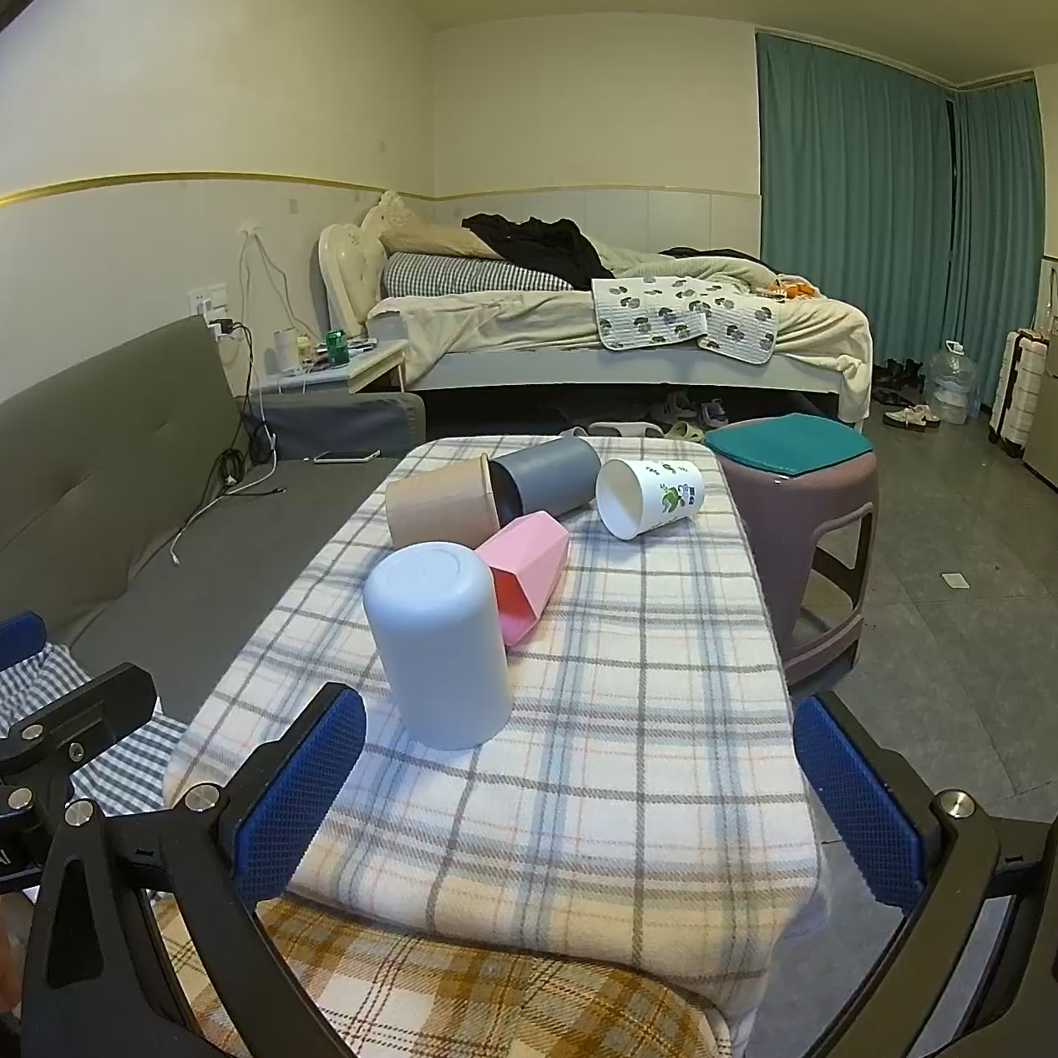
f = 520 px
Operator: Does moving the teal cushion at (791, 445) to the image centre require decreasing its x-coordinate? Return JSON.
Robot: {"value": "yes"}
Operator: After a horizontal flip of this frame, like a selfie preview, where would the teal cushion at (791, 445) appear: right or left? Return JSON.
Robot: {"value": "left"}
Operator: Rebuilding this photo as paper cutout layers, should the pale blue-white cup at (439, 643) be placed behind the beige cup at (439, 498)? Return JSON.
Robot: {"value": "no"}
